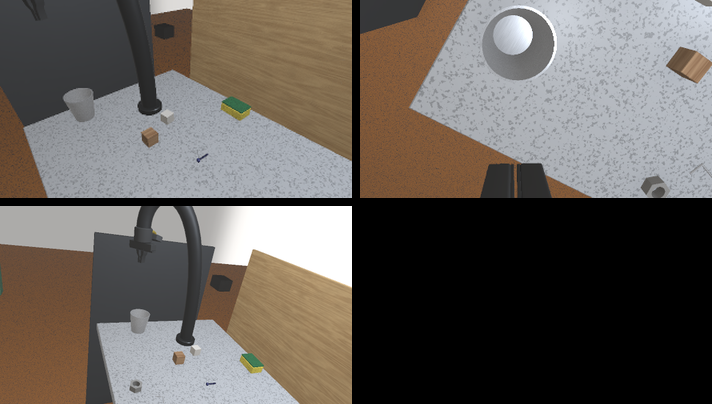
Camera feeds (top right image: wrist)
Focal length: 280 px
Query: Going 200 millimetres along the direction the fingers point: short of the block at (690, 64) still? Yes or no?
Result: Yes.
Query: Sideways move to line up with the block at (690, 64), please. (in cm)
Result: Right by 26 centimetres.
